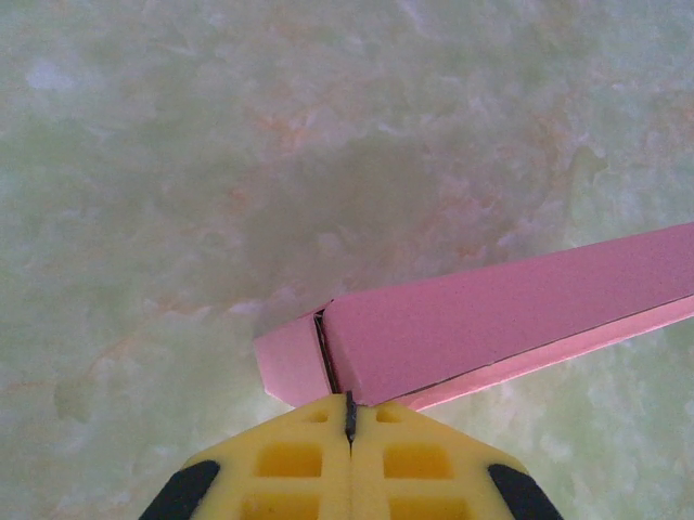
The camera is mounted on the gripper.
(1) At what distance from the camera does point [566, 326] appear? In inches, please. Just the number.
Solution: 4.5
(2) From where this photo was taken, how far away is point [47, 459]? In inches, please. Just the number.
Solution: 7.0
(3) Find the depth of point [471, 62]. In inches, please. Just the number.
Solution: 12.3
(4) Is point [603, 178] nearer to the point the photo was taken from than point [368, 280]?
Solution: No.
